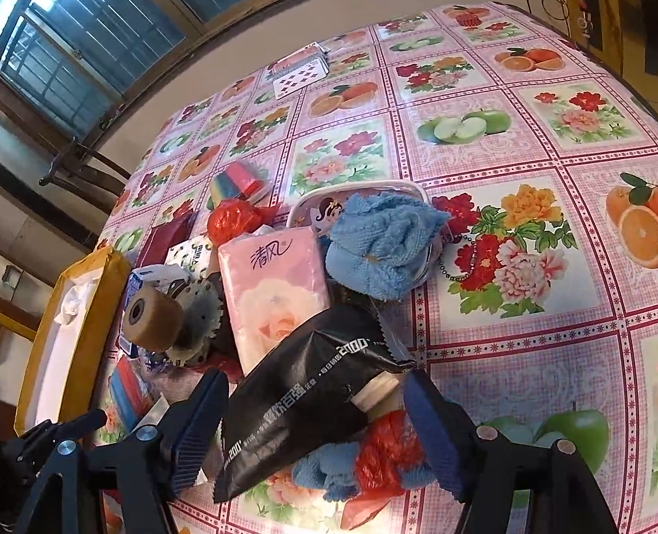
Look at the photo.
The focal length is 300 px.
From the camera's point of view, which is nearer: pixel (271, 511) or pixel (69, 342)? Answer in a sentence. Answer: Of pixel (271, 511) and pixel (69, 342), the camera is closer to pixel (271, 511).
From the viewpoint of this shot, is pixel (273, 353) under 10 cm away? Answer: Nope.
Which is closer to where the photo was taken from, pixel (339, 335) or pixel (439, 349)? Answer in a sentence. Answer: In the depth comparison of pixel (339, 335) and pixel (439, 349), the closer one is pixel (339, 335).
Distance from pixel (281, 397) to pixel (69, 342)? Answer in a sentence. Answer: Measured point to point, pixel (69, 342) and pixel (281, 397) are 45.3 cm apart.
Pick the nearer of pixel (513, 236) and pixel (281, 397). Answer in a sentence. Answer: When pixel (513, 236) and pixel (281, 397) are compared by distance to the camera, the closer is pixel (281, 397).
